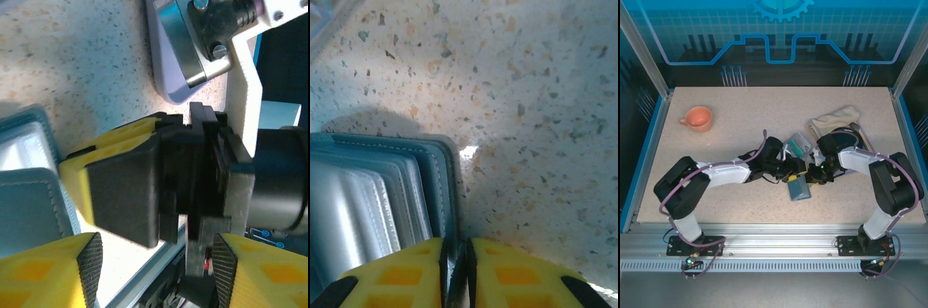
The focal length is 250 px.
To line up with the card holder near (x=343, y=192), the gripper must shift left.
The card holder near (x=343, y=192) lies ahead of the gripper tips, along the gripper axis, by 9 mm.
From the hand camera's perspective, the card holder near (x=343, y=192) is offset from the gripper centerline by 19 mm up.
